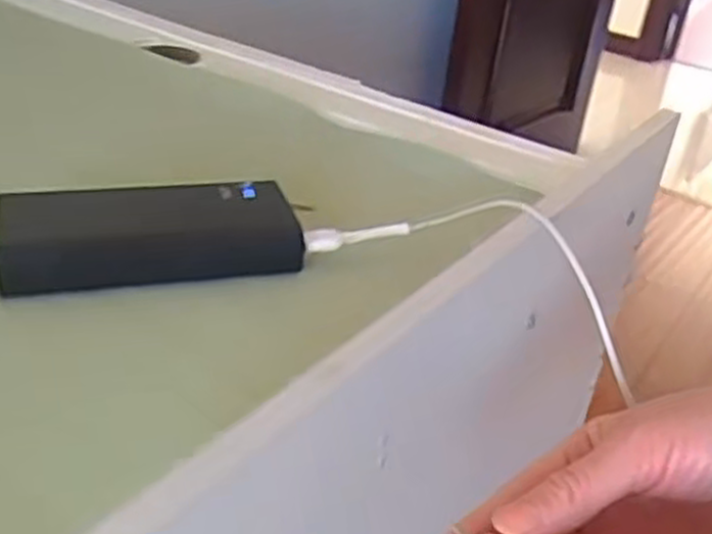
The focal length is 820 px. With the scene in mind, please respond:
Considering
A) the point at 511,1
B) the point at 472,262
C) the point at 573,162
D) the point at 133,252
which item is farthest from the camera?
the point at 511,1

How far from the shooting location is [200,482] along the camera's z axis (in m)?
0.218

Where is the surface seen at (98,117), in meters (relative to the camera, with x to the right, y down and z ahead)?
(-0.191, -0.111, 0.613)

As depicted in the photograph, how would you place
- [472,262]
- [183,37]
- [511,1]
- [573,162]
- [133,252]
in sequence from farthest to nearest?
[511,1]
[183,37]
[573,162]
[133,252]
[472,262]

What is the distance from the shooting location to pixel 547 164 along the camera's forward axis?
571 mm

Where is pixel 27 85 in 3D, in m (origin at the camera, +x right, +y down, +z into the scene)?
(-0.240, -0.133, 0.603)

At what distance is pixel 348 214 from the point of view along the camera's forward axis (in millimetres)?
558

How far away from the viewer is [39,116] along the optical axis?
604 mm

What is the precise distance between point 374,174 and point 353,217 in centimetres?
3.7

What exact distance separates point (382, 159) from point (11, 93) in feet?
0.899

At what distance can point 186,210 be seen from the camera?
0.415 metres

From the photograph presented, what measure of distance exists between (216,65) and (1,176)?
194 mm

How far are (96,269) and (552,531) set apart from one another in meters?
0.232

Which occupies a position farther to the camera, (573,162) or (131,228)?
(573,162)

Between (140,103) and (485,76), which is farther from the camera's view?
(485,76)

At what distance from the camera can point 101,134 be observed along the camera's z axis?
61.1 cm

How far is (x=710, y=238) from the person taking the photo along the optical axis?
208.5cm

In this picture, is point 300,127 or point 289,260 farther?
point 300,127

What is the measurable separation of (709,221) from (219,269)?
2.052 metres

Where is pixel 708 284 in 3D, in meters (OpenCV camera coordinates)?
(0.844, 0.042, 1.947)

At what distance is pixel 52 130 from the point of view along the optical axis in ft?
1.989

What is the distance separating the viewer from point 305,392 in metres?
0.251

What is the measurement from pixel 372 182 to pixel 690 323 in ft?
4.836
